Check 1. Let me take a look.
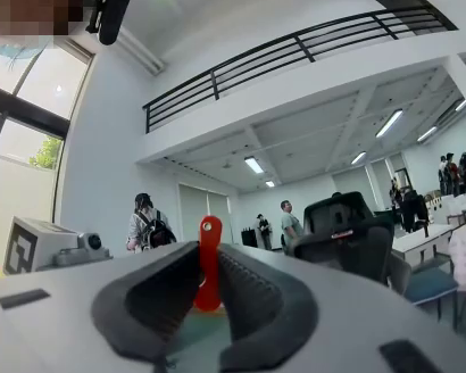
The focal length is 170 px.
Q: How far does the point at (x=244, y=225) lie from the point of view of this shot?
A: 19.6ft
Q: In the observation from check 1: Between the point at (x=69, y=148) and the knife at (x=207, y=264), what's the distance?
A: 8.7ft
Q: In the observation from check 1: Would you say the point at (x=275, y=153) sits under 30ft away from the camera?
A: yes
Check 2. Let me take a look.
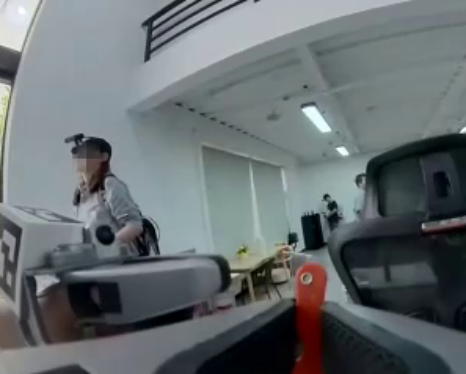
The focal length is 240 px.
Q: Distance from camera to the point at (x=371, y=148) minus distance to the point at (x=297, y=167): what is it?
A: -2.6ft
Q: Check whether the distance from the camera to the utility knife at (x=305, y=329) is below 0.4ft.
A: yes
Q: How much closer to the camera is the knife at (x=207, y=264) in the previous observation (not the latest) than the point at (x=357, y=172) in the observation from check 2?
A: 13.7ft
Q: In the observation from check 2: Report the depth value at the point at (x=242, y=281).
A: 12.3ft
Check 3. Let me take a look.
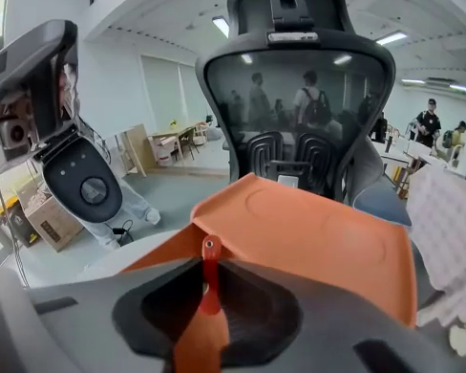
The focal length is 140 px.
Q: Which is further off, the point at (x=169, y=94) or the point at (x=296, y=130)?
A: the point at (x=169, y=94)
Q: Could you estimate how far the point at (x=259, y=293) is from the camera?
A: 0.2ft
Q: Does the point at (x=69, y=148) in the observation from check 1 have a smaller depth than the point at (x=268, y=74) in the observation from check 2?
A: yes
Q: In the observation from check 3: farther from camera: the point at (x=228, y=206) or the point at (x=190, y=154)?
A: the point at (x=190, y=154)
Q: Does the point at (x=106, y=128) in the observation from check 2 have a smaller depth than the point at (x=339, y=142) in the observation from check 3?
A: no
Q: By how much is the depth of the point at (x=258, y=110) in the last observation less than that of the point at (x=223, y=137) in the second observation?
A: 12.2ft
